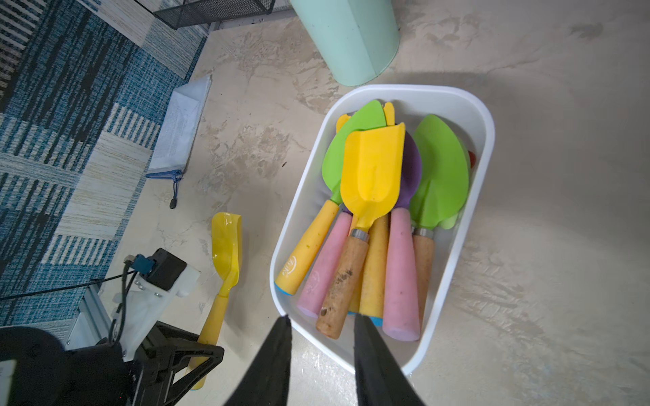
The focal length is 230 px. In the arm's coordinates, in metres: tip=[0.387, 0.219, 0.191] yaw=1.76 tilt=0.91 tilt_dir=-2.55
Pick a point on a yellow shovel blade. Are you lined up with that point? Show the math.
Yellow shovel blade: at (373, 147)
Going straight down, the gripper lands at: (381, 312)
Error right in the picture ≈ 0.002 m
Error up in the picture ≈ 0.146 m
Picture right, in the arm's axes = (cos(yaw), sin(yaw)) = (cos(1.76), sin(1.76)) = (-0.188, 0.982)
Picture up, in the arm's axes = (-sin(yaw), cos(yaw)) = (-0.982, -0.188)
Move = error right × picture right + error up × picture up = 0.002 × (-0.188, 0.982) + 0.146 × (-0.982, -0.188) = (-0.144, -0.025) m
Target = tip + move = (0.387, 0.219) + (-0.144, -0.025) = (0.243, 0.194) m
Distance to move = √((-0.144)² + (-0.025)²) = 0.146 m
Lined up (within 0.02 m)? 0.146 ≥ 0.02, so no
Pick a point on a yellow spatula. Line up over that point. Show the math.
Yellow spatula: at (226, 223)
Going straight down, the gripper lands at: (381, 312)
Error right in the picture ≈ -0.210 m
Error up in the picture ≈ 0.096 m
Picture right, in the arm's axes = (cos(yaw), sin(yaw)) = (cos(1.76), sin(1.76)) = (-0.188, 0.982)
Picture up, in the arm's axes = (-sin(yaw), cos(yaw)) = (-0.982, -0.188)
Move = error right × picture right + error up × picture up = -0.210 × (-0.188, 0.982) + 0.096 × (-0.982, -0.188) = (-0.055, -0.224) m
Target = tip + move = (0.387, 0.219) + (-0.055, -0.224) = (0.332, -0.005) m
Distance to move = √((-0.055)² + (-0.224)²) = 0.231 m
Lined up already (within 0.02 m)? 0.231 ≥ 0.02, so no
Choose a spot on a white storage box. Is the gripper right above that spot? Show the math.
White storage box: at (457, 106)
Going straight down, the gripper lands at: (381, 312)
Error right in the picture ≈ 0.082 m
Error up in the picture ≈ 0.167 m
Picture right, in the arm's axes = (cos(yaw), sin(yaw)) = (cos(1.76), sin(1.76)) = (-0.188, 0.982)
Picture up, in the arm's axes = (-sin(yaw), cos(yaw)) = (-0.982, -0.188)
Move = error right × picture right + error up × picture up = 0.082 × (-0.188, 0.982) + 0.167 × (-0.982, -0.188) = (-0.179, 0.049) m
Target = tip + move = (0.387, 0.219) + (-0.179, 0.049) = (0.208, 0.268) m
Distance to move = √((-0.179)² + 0.049²) = 0.186 m
Lined up (within 0.02 m)? 0.186 ≥ 0.02, so no
